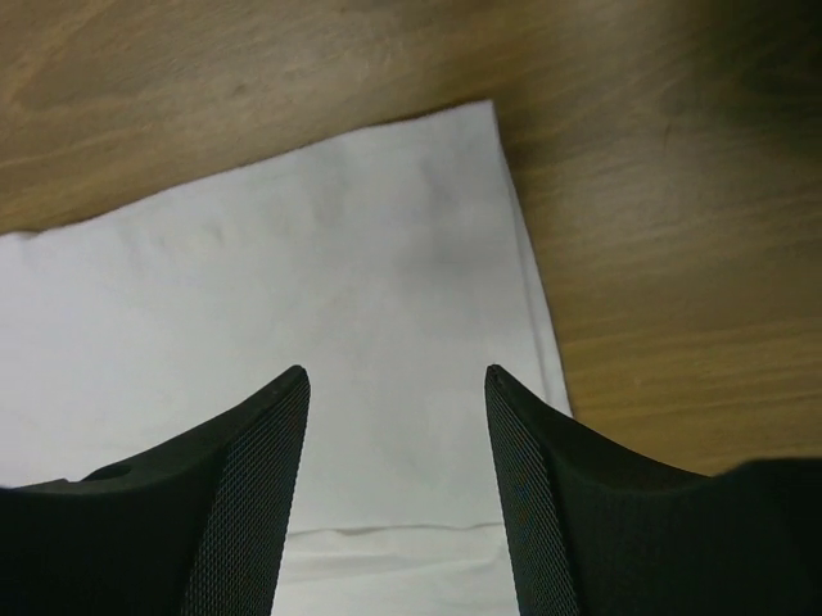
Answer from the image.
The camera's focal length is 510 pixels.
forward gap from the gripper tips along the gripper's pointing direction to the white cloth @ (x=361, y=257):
6.3cm
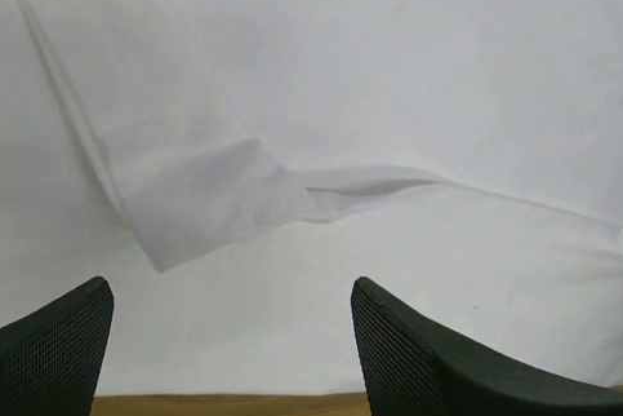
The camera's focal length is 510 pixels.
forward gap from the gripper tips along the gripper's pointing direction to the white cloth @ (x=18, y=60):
7.3cm
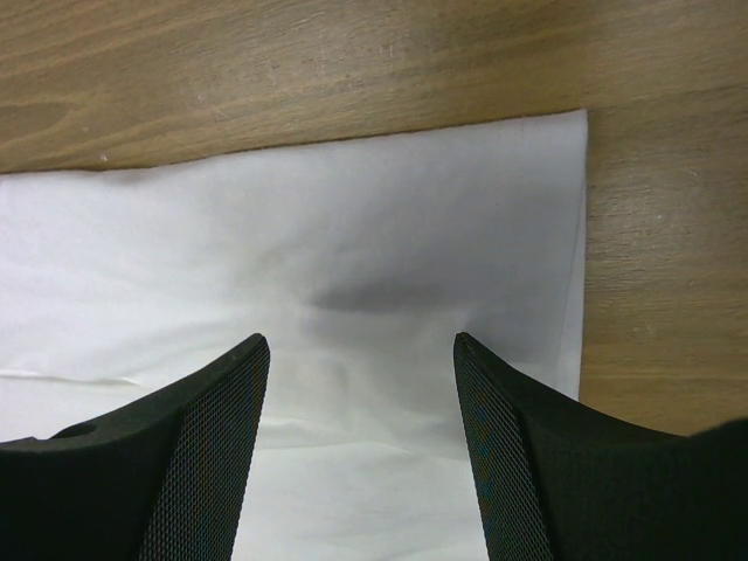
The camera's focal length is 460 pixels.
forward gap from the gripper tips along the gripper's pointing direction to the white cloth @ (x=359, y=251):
2.8cm
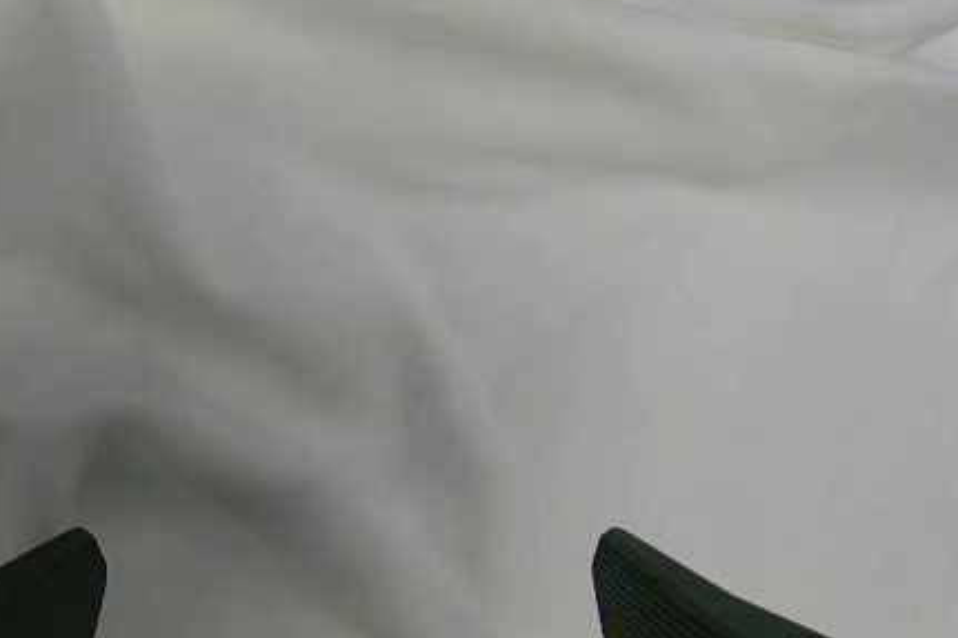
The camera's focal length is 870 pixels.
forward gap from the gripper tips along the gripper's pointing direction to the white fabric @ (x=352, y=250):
6.7cm
